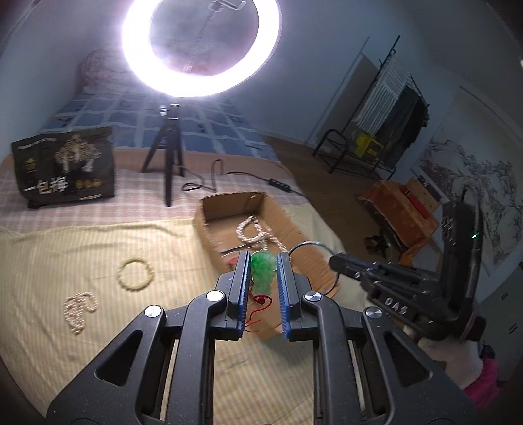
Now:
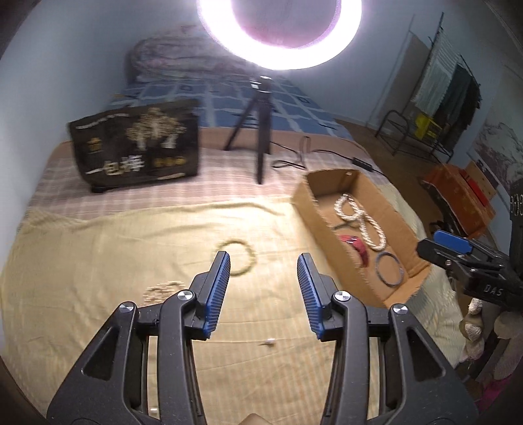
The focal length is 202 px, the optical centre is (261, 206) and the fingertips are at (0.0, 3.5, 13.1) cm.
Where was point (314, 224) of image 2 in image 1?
[207, 246]
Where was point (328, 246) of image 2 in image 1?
[221, 268]
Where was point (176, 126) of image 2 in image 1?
[93, 151]
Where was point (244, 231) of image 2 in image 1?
[145, 251]
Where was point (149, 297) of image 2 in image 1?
[67, 305]
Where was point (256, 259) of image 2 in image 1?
[153, 277]
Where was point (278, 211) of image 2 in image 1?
[179, 233]
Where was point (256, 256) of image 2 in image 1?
[154, 274]
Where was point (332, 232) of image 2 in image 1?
[220, 256]
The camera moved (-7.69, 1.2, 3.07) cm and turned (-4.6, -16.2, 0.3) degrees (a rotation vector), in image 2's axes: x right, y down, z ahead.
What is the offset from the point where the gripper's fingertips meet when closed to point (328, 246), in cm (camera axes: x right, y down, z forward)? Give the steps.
Match in image 1: (221, 268)
Lens distortion: too large to triangulate
Depth ≈ 28.8 cm
Right of the camera ≈ 10.0 cm
Down from the camera ≈ 6.1 cm
Offset = (right, down, depth) - fingertips = (10.0, 6.1, 28.8) - (0.0, 3.5, 13.1) = (10.0, 2.6, 15.7) cm
Would closing now pinch that exact spot? no
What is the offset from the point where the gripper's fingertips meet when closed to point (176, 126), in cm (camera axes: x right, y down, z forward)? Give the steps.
Match in image 1: (93, 151)
Lens distortion: too large to triangulate
Depth ≈ 28.7 cm
Right of the camera ≈ -13.9 cm
Down from the camera ≈ -13.0 cm
Offset = (right, down, depth) - fingertips = (-13.9, -13.0, 28.7) - (0.0, 3.5, 13.1) = (-13.9, -16.5, 15.6) cm
Would closing now pinch that exact spot? no
